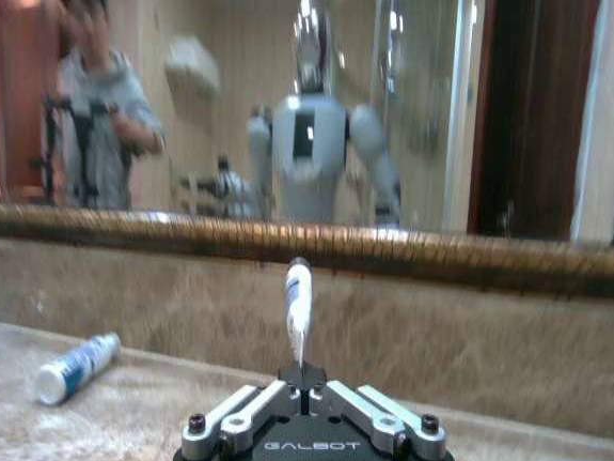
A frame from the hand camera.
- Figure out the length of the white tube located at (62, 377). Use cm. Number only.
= 13.4
